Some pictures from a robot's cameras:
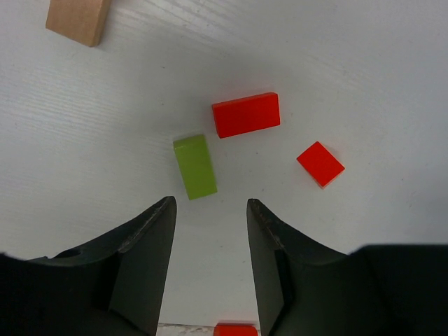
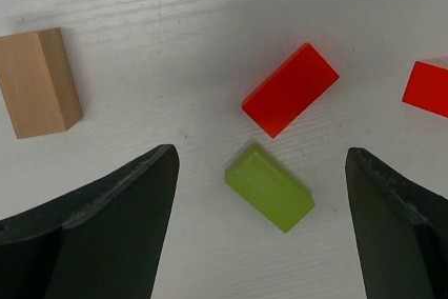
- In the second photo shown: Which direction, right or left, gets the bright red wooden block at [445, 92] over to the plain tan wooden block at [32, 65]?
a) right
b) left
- b
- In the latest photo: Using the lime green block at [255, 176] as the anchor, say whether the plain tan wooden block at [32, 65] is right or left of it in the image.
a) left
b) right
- a
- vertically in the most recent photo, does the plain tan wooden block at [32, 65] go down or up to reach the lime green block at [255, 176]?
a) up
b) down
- b
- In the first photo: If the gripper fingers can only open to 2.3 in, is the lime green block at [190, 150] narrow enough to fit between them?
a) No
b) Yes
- b
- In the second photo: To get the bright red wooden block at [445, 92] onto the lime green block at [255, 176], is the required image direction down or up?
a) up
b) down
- b
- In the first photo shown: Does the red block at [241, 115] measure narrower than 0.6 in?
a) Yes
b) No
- b
